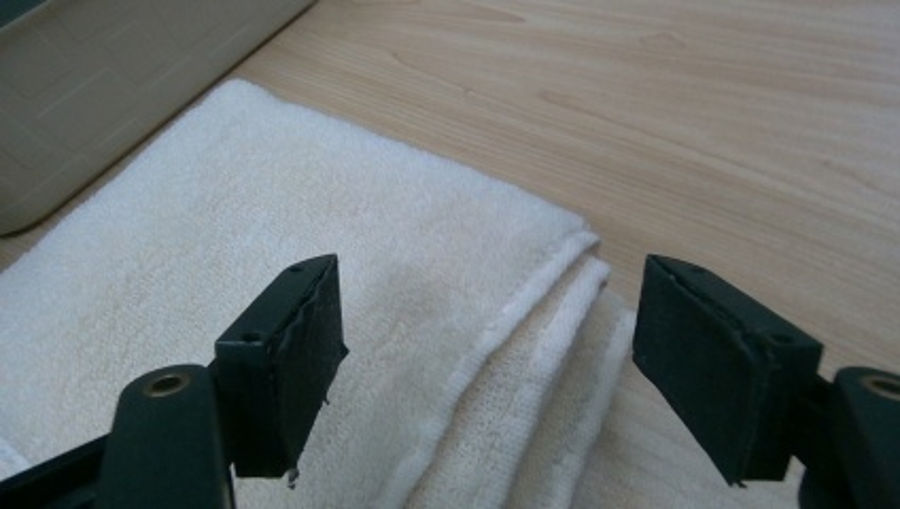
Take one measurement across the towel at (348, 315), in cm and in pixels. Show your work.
Physical span ≈ 17.1 cm
Endpoints: (31, 251), (614, 369)
Span in the image = √((614 − 31)² + (369 − 251)²) = 595 px
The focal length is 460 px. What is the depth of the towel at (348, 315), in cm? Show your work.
Distance from the camera = focal length × physical span ÷ span in the image = 460 × 17.1 ÷ 595 = 13.2 cm
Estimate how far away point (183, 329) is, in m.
0.118
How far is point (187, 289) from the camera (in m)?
0.122
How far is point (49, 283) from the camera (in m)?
0.126
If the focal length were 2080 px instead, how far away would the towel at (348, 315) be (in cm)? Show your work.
Distance from the camera = focal length × physical span ÷ span in the image = 2080 × 17.1 ÷ 595 = 59.8 cm
